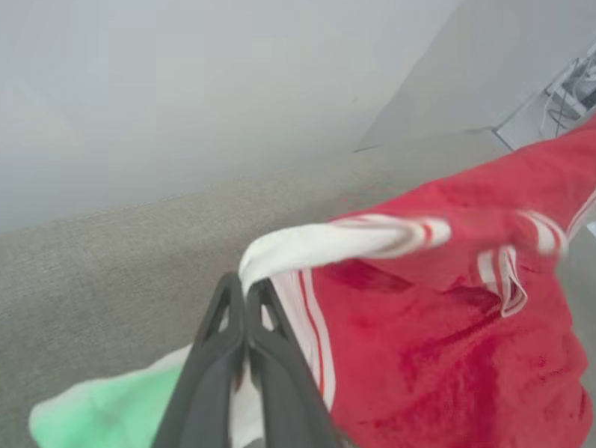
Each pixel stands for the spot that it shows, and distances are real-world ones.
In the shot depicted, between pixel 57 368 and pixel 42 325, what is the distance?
0.029 m

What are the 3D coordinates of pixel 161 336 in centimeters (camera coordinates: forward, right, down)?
(23.1, -8.9, 7.4)

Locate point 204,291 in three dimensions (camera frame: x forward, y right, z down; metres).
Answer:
(0.264, -0.069, 0.049)

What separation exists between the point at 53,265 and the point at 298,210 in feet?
0.693

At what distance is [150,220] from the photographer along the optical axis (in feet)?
0.928

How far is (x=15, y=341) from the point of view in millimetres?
195

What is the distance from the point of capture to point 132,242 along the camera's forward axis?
265 mm

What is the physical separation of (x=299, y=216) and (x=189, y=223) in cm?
10.4

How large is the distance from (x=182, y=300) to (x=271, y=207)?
12.8cm

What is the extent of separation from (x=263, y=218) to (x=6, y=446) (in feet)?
0.765

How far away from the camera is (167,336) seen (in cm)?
23.2

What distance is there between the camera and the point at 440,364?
0.888 feet

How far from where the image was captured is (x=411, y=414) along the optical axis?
0.839 feet

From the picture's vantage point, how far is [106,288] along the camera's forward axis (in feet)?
0.771

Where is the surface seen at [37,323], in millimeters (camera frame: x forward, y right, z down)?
(206, -159, 61)

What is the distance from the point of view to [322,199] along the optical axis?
375mm

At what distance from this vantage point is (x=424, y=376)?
10.48 inches
